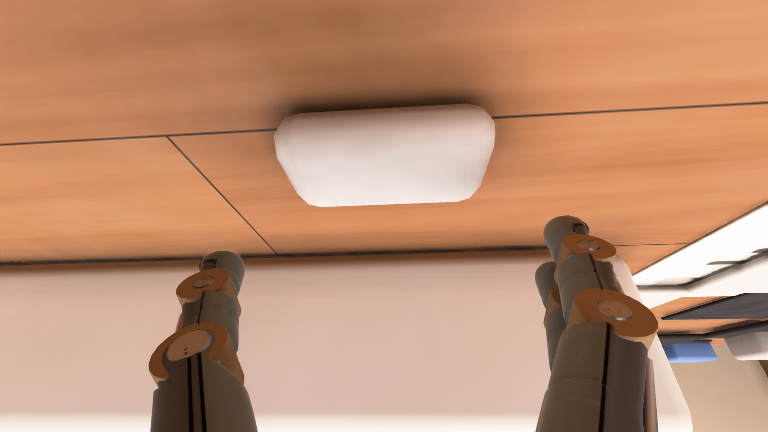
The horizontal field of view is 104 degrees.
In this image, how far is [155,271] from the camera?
25.1 cm

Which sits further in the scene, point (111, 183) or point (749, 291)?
point (749, 291)

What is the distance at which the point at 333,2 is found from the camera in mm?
92

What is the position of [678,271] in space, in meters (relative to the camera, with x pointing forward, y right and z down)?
(0.286, 0.276, 0.052)

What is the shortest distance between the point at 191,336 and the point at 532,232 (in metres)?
0.216

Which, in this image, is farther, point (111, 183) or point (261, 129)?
point (111, 183)

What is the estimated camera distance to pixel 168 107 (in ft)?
0.414

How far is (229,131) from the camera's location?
13.8cm

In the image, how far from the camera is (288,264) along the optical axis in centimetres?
24.7

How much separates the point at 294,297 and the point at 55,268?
0.216 metres

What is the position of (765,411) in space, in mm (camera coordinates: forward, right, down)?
(971, 1214, 622)

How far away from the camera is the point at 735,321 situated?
1.631 ft

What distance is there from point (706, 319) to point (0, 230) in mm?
845

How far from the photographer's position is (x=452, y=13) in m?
0.095

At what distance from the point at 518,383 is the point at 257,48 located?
0.225 metres

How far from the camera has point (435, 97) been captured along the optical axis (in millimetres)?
122

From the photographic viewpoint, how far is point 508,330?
0.684 feet

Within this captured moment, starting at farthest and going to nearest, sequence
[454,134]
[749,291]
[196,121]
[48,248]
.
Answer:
1. [749,291]
2. [48,248]
3. [196,121]
4. [454,134]

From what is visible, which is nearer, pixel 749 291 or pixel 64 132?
pixel 64 132

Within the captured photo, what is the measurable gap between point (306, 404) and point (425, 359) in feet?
0.267

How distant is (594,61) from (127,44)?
0.162 m

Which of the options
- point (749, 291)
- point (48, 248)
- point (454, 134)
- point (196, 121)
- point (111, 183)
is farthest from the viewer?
point (749, 291)

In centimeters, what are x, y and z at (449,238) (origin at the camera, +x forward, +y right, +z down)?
(23.2, 5.0, 1.7)
